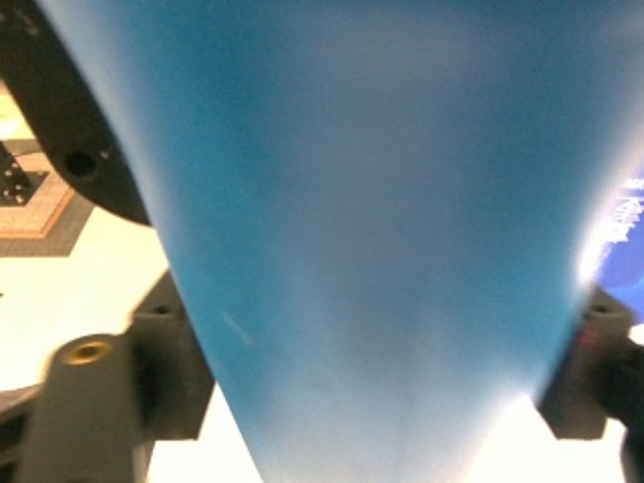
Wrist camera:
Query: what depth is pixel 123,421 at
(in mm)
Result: About 55 mm.
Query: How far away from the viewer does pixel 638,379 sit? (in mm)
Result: About 69 mm.
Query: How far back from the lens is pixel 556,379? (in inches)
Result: About 3.2 in.
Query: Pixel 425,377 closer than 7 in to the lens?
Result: Yes.
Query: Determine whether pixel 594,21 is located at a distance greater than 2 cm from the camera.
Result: Yes.
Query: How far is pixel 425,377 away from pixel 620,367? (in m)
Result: About 0.034 m.
